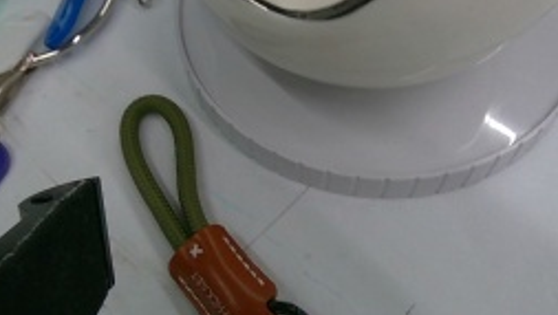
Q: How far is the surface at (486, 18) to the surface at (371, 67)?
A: I'd say 3.1 cm.
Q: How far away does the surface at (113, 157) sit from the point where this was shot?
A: About 18.7 cm.
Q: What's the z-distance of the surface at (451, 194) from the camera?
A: Estimated at 17.4 cm.
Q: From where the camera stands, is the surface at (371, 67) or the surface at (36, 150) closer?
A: The surface at (371, 67), it seems.
